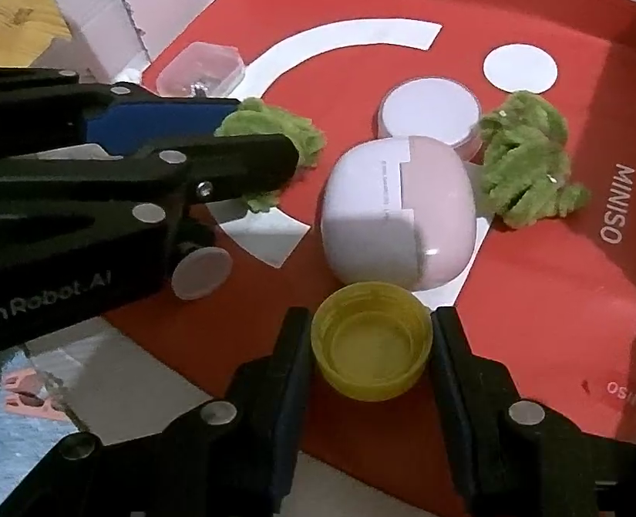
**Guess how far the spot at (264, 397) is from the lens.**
3.5 inches.

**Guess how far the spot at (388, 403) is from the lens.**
5.0 inches.

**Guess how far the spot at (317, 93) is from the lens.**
7.7 inches.

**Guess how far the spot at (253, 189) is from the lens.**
5.7 inches.

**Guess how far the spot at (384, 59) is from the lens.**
7.7 inches.

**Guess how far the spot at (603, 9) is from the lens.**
6.2 inches.

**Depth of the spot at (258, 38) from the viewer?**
8.7 inches.

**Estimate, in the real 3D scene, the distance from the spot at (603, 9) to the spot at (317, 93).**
5.3 inches.

